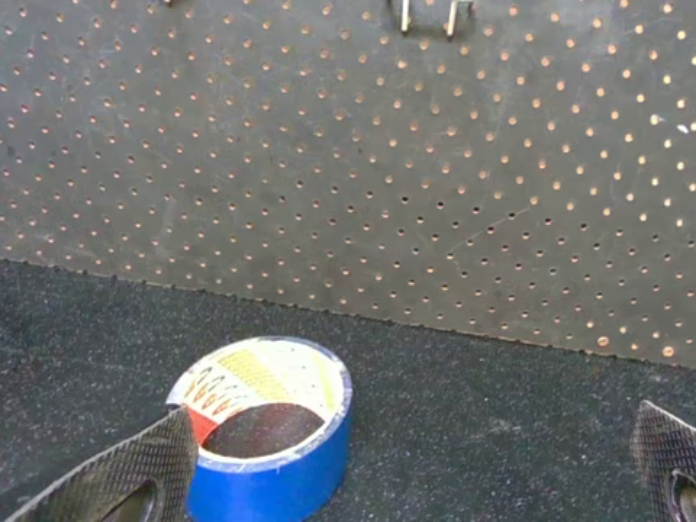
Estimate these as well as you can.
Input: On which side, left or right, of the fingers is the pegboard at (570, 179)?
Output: right
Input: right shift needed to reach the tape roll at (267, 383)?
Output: no
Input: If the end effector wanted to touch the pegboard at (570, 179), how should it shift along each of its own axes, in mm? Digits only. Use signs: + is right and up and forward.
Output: [101, -27, 240]
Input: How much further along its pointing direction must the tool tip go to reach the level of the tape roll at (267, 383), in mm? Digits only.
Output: 143
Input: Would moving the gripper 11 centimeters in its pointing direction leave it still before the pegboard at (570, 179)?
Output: yes
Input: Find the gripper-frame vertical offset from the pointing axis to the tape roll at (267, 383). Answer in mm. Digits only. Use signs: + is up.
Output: -124
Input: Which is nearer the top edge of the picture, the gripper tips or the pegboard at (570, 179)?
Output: the pegboard at (570, 179)
